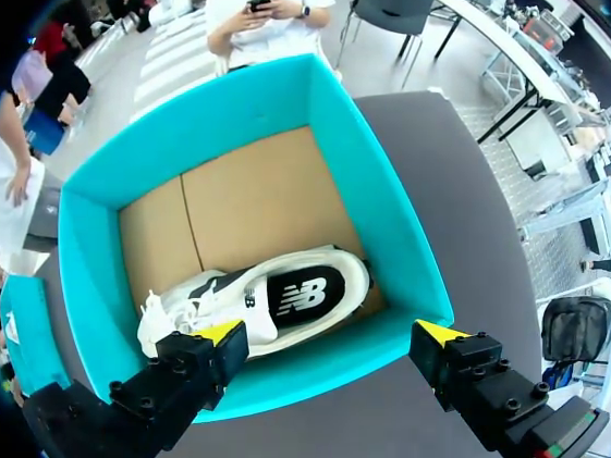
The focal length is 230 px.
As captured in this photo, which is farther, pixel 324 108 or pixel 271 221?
pixel 271 221

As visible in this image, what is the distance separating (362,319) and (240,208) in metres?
0.21

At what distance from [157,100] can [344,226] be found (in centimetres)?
192.8

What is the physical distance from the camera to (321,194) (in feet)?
1.00

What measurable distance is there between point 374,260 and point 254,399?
0.20 meters

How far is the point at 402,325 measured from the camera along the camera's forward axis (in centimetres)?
17.9

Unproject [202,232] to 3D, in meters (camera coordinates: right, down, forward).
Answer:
(-0.143, 0.003, 0.294)

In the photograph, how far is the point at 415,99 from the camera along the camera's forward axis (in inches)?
14.28

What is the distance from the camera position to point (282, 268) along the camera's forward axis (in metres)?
0.20

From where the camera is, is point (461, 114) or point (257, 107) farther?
point (461, 114)

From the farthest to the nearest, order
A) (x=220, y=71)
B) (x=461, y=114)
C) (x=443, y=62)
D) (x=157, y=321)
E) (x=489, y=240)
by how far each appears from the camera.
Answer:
(x=443, y=62), (x=461, y=114), (x=220, y=71), (x=489, y=240), (x=157, y=321)

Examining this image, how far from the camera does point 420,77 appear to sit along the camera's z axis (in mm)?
1383

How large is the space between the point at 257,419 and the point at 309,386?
0.20 meters

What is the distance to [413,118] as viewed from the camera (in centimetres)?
35.1

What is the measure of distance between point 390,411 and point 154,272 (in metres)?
0.40

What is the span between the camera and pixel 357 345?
0.608 feet

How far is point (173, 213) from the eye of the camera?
29.8cm

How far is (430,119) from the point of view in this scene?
1.154 feet

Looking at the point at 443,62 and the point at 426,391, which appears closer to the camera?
the point at 426,391

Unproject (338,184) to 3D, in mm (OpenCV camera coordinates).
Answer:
(43, -59, 298)

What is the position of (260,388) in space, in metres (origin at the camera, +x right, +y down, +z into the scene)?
(-0.042, 0.135, 0.159)

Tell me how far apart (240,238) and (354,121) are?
19.9 centimetres

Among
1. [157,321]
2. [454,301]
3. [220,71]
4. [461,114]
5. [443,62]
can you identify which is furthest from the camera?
[443,62]
